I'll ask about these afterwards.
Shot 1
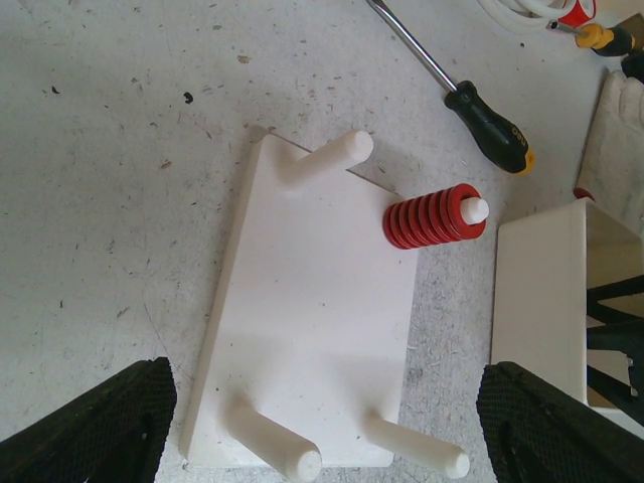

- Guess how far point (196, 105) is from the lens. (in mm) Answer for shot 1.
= 197
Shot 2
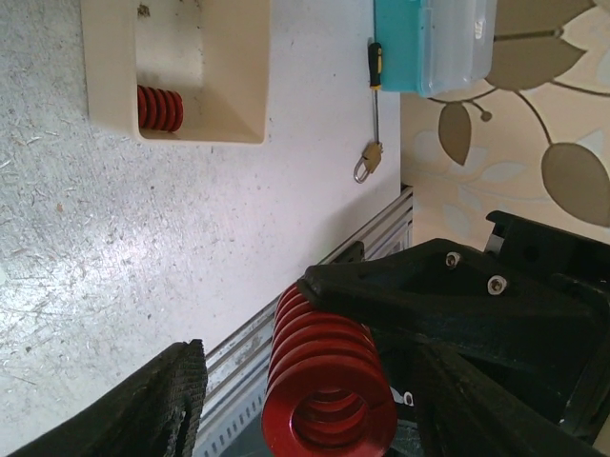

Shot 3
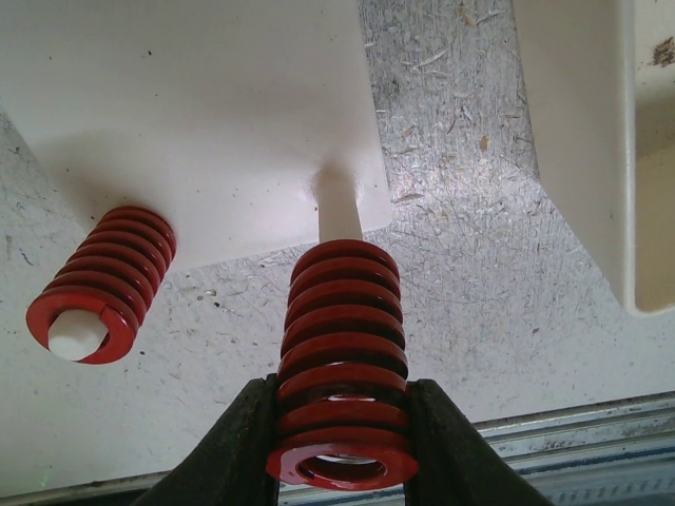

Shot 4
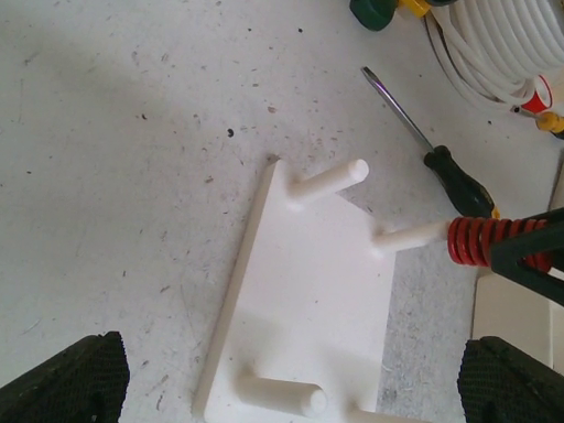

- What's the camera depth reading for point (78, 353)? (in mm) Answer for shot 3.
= 116
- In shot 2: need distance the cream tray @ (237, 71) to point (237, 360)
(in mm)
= 298
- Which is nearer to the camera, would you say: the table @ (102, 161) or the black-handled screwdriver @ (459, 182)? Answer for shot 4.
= table
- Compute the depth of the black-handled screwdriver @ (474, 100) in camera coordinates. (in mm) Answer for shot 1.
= 304
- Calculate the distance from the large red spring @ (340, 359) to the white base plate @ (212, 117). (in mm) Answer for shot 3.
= 96
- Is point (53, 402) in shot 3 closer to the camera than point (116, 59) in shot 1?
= no
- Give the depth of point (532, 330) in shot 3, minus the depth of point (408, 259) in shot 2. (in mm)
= 96
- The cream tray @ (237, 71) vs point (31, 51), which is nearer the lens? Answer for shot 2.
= point (31, 51)
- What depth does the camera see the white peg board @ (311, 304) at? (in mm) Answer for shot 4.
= 265
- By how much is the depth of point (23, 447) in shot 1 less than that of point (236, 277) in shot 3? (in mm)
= 137
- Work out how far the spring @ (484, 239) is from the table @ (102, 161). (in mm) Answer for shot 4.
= 206
